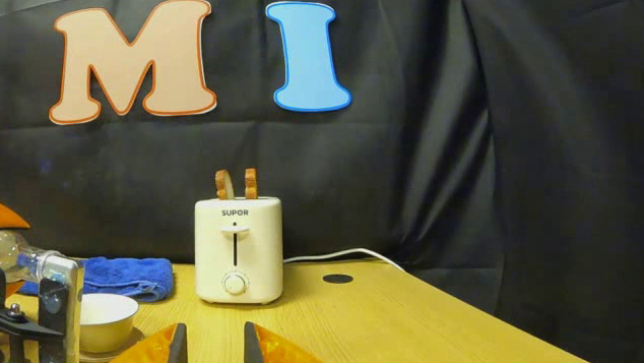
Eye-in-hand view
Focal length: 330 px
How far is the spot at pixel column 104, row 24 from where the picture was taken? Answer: 21.2 in.
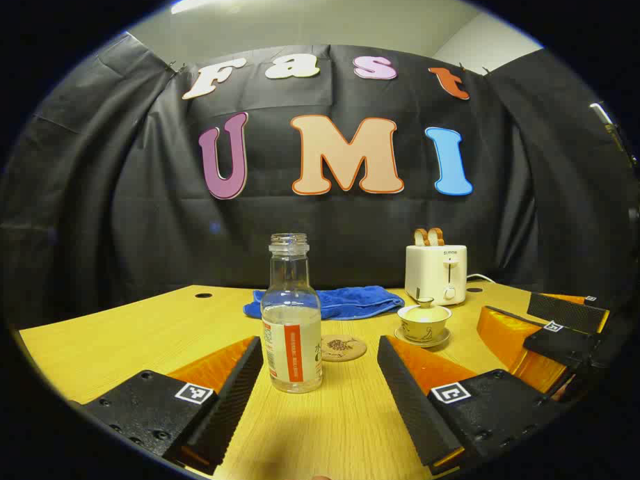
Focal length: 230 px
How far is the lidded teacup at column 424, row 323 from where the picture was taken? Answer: 10.4 in.
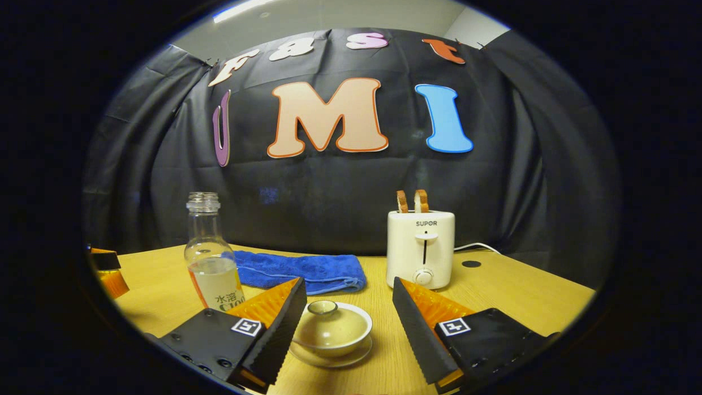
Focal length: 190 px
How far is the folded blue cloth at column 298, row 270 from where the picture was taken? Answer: 13.9 in.
